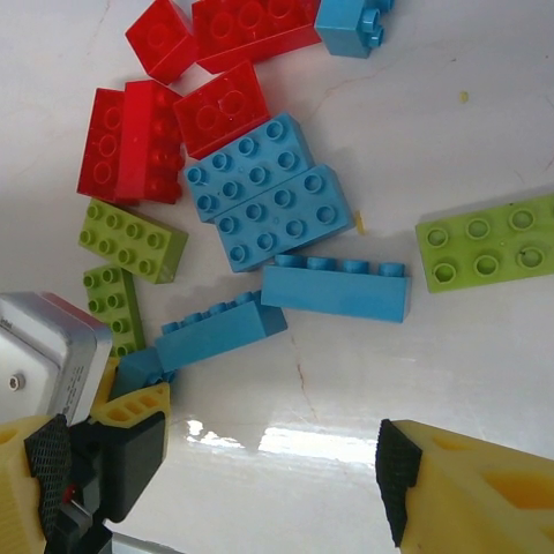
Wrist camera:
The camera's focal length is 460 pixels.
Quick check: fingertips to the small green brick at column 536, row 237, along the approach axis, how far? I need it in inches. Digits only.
4.0
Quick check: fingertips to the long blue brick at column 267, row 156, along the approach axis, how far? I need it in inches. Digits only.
6.2
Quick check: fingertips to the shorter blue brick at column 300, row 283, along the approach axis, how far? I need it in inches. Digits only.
4.5
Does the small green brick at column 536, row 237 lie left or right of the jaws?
right
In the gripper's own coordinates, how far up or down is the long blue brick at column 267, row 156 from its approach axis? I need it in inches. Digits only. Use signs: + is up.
+1.0
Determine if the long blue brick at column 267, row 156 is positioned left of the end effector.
no
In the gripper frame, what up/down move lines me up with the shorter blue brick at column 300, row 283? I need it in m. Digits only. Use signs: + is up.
-0.023
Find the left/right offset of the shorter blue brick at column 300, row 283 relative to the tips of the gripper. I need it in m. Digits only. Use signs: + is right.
+0.035
